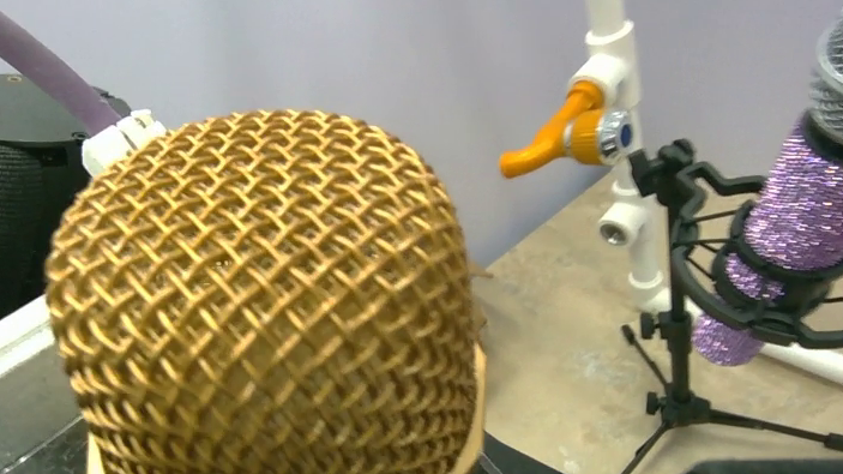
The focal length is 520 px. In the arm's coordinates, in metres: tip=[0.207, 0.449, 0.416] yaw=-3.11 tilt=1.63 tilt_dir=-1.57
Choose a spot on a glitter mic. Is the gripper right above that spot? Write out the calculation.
Glitter mic: pixel (802, 225)
Where the gripper would land: below the image
Error right in the image ≈ 0.175 m
Error up in the image ≈ 0.089 m
Image right, in the arm's axes = (cos(yaw), sin(yaw)) = (cos(-3.11), sin(-3.11)) = (-1.000, -0.032)
Image up, in the arm's axes = (-sin(yaw), cos(yaw)) = (0.032, -1.000)
Move = error right · image right + error up · image up = 0.175 · (-1.000, -0.032) + 0.089 · (0.032, -1.000) = (-0.172, -0.095) m
Goal = tip + move = (0.207, 0.449) + (-0.172, -0.095) = (0.035, 0.354) m
Distance to move = √((-0.172)² + (-0.095)²) = 0.196 m
Lined up (within 0.02 m)? 0.196 ≥ 0.02, so no
